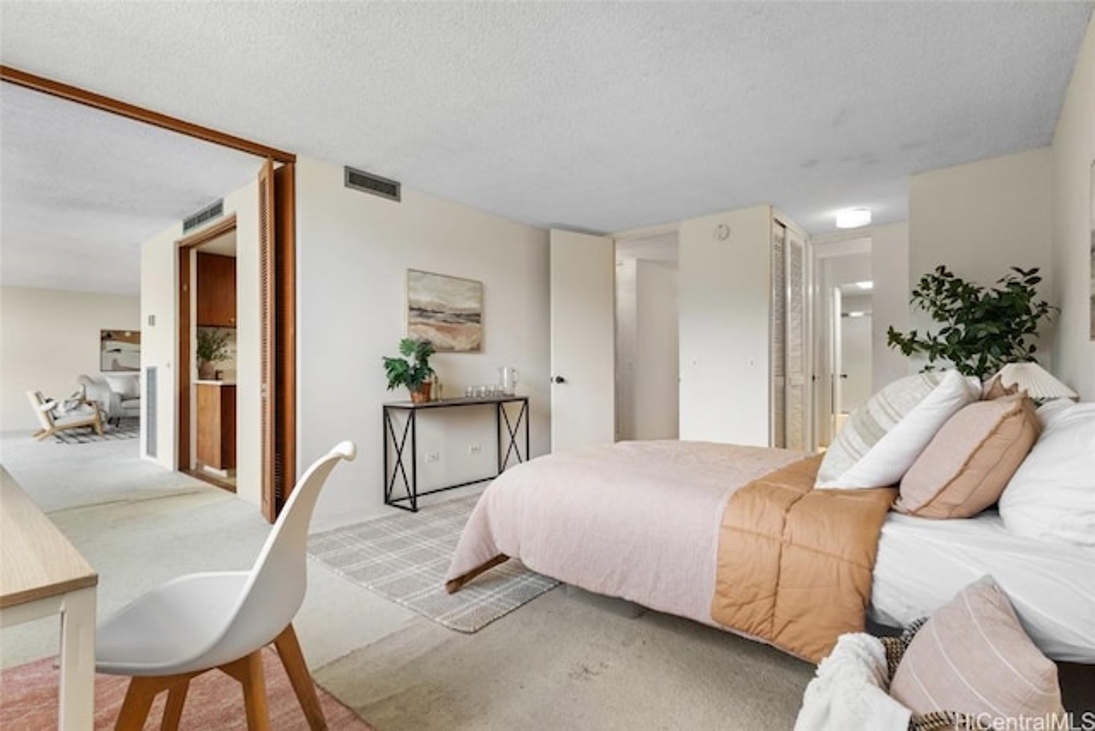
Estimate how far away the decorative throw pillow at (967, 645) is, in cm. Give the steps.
Edges: (889, 685), (1059, 685)
Actual size: about 30.9 cm
Apparent size = 1059 - 889 = 170 px
Focal length: about 520 px
Distance from the camera = focal length * actual size / apparent size = 520 * 30.9 / 170 = 94.5 cm
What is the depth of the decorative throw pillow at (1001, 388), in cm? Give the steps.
Edges: (981, 396), (1018, 386)
Actual size: about 13.7 cm
Apparent size = sqrt((1018 - 981)^2 + (396 - 386)^2) = 38 px
Distance from the camera = focal length * actual size / apparent size = 520 * 13.7 / 38 = 187.5 cm
